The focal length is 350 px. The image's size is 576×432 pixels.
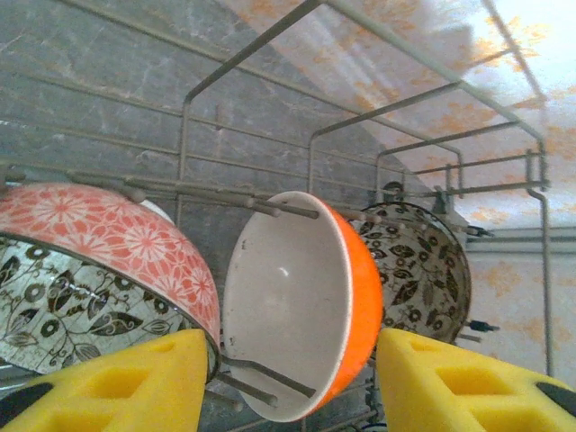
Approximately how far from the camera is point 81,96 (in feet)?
0.738

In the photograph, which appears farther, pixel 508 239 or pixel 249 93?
pixel 508 239

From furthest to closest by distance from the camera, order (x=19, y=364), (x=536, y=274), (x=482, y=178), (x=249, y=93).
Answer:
1. (x=536, y=274)
2. (x=482, y=178)
3. (x=249, y=93)
4. (x=19, y=364)

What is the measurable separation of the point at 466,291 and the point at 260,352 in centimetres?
13.7

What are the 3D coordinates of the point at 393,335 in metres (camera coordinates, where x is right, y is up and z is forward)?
(0.025, -0.029, 0.084)

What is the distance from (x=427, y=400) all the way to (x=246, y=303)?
181 mm

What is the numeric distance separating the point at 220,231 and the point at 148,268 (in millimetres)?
169

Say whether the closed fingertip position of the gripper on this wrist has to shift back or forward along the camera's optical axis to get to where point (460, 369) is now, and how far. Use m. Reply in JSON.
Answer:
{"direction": "back", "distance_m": 0.023}

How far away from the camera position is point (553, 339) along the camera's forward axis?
465mm

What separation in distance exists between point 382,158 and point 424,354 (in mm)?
370

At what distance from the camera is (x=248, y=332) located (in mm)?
222

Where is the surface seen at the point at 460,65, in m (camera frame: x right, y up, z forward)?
(0.143, 0.125, 0.296)

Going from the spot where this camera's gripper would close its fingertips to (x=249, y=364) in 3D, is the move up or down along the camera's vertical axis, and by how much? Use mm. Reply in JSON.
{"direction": "down", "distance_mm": 53}

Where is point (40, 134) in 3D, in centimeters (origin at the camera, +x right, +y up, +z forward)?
(-15.1, 4.7, 20.9)

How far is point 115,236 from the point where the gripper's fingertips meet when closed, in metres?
0.064

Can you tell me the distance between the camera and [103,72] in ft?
0.765

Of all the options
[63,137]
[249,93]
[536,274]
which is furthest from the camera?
[536,274]

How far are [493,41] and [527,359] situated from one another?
42.7cm

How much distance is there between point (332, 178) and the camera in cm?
36.5

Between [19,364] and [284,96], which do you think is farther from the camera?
[284,96]

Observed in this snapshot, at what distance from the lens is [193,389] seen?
3.22 inches

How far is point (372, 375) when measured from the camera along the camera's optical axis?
0.374 m

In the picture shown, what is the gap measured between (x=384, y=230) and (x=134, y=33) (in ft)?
0.786

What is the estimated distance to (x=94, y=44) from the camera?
9.11 inches

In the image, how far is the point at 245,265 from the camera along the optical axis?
238 millimetres

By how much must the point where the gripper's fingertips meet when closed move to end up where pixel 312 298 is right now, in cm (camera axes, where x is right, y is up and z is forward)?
(1.2, -1.6, 11.7)

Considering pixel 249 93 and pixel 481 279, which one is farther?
pixel 481 279
